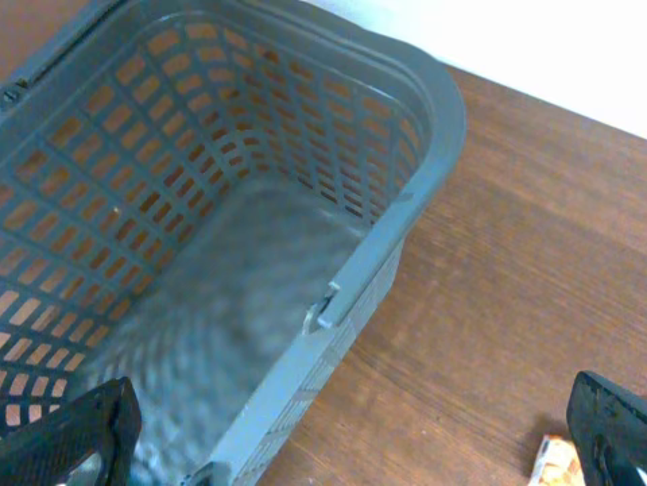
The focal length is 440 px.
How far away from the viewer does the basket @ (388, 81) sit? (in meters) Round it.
Around 0.29m.
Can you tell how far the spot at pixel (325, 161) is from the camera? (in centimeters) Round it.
Around 44cm.
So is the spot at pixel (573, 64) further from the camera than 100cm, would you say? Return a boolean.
false
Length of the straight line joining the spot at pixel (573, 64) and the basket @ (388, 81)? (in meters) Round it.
Estimated: 0.35m.
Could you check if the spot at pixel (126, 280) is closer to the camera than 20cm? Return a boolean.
false
